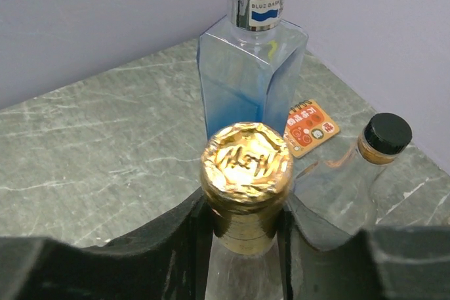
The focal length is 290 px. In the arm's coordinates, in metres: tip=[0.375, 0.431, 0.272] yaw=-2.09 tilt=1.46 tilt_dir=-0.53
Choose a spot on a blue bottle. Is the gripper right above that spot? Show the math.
Blue bottle: pixel (253, 44)
Spot straight below the gripper: (246, 191)
Offset right in the picture ≈ 0.000 m
Offset up in the picture ≈ 0.090 m
Picture right, in the arm's axes = (cos(yaw), sin(yaw)) = (cos(-2.09), sin(-2.09)) = (-0.496, -0.868)
Picture up, in the arm's axes = (-sin(yaw), cos(yaw)) = (0.868, -0.496)
Move = offset right × picture right + offset up × picture up = 0.000 × (-0.496, -0.868) + 0.090 × (0.868, -0.496) = (0.078, -0.045) m
Target = tip + move = (0.375, 0.431) + (0.078, -0.045) = (0.453, 0.386) m
Distance to move = √(0.078² + (-0.045)²) = 0.090 m
Lined up (within 0.02 m)? 0.090 ≥ 0.02, so no
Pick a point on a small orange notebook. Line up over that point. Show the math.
Small orange notebook: pixel (311, 128)
Spot straight below the gripper: (246, 191)
Offset right in the picture ≈ 0.118 m
Offset up in the picture ≈ 0.245 m
Picture right, in the arm's axes = (cos(yaw), sin(yaw)) = (cos(-2.09), sin(-2.09)) = (-0.496, -0.868)
Picture up, in the arm's axes = (-sin(yaw), cos(yaw)) = (0.868, -0.496)
Move = offset right × picture right + offset up × picture up = 0.118 × (-0.496, -0.868) + 0.245 × (0.868, -0.496) = (0.154, -0.224) m
Target = tip + move = (0.375, 0.431) + (0.154, -0.224) = (0.529, 0.207) m
Distance to move = √(0.154² + (-0.224)²) = 0.272 m
Already lined up (within 0.02 m)? 0.272 ≥ 0.02, so no
